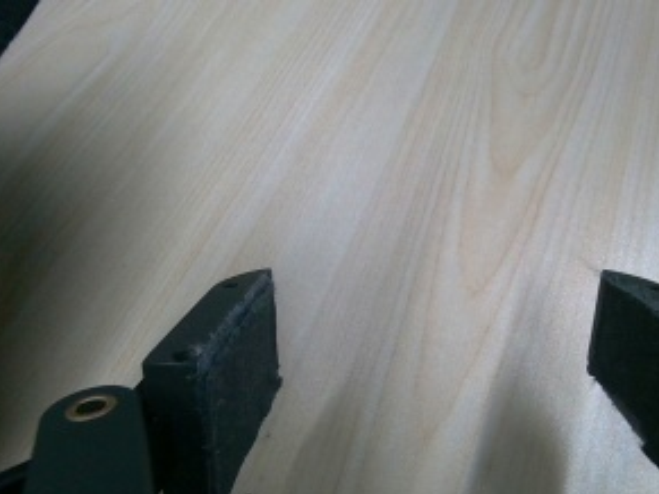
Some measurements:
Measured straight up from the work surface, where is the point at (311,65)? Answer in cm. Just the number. 0.0
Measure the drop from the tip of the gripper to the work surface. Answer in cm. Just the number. 2.1
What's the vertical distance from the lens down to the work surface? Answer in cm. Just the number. 12.4
